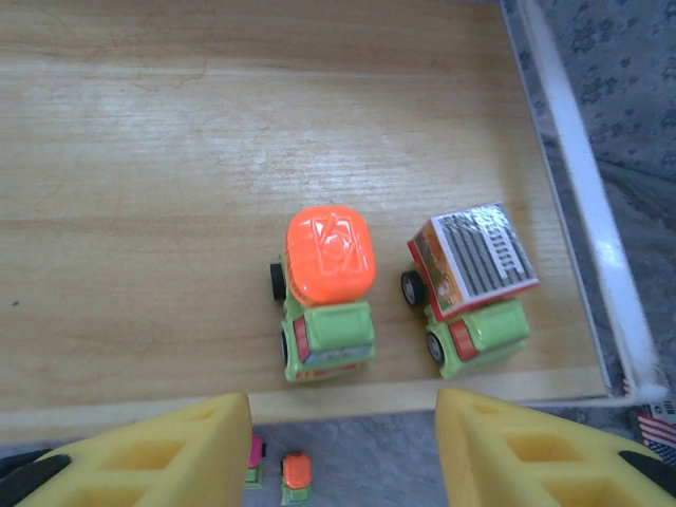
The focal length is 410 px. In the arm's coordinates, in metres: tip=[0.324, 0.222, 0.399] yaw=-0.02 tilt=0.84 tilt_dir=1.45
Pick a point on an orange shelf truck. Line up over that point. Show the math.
Orange shelf truck: pixel (327, 290)
Spot straight below the gripper: (328, 415)
Gap right in the image ≈ -0.003 m
Gap up in the image ≈ 0.033 m
Image right, in the arm's axes = (cos(yaw), sin(yaw)) = (cos(-0.02), sin(-0.02)) = (1.000, -0.020)
Image up, in the arm's axes = (-sin(yaw), cos(yaw)) = (0.020, 1.000)
Move = gap right * image right + gap up * image up = -0.003 * (1.000, -0.020) + 0.033 * (0.020, 1.000) = (-0.002, 0.033) m
Goal = tip + move = (0.324, 0.222) + (-0.002, 0.033) = (0.322, 0.255) m
Distance to move = sqrt((-0.002)^2 + 0.033^2) = 0.033 m
Already lined up (within 0.02 m)? 0.033 >= 0.02, so no
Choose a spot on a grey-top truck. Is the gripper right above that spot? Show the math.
Grey-top truck: pixel (472, 285)
Spot straight below the gripper: (328, 415)
Gap right in the image ≈ 0.040 m
Gap up in the image ≈ 0.034 m
Image right, in the arm's axes = (cos(yaw), sin(yaw)) = (cos(-0.02), sin(-0.02)) = (1.000, -0.020)
Image up, in the arm's axes = (-sin(yaw), cos(yaw)) = (0.020, 1.000)
Move = gap right * image right + gap up * image up = 0.040 * (1.000, -0.020) + 0.034 * (0.020, 1.000) = (0.041, 0.033) m
Goal = tip + move = (0.324, 0.222) + (0.041, 0.033) = (0.365, 0.255) m
Distance to move = sqrt(0.041^2 + 0.033^2) = 0.053 m
Lined up (within 0.02 m)? 0.053 >= 0.02, so no
